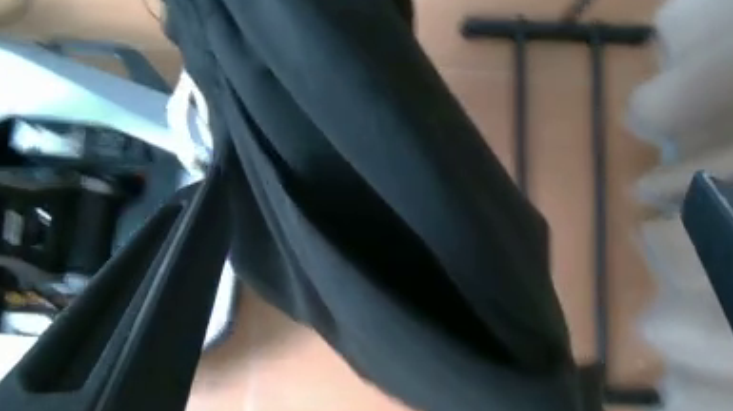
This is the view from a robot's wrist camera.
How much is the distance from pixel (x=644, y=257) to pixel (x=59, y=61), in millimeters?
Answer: It's about 1130 mm.
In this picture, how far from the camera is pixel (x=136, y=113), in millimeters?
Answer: Somewhere near 987 mm.
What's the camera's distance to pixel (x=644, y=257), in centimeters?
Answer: 123.3 cm, roughly.
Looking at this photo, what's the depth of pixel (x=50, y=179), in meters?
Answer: It's roughly 0.989 m from the lens.
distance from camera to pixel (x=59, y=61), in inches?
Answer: Around 39.9 in.
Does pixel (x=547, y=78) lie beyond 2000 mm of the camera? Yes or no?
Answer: No.
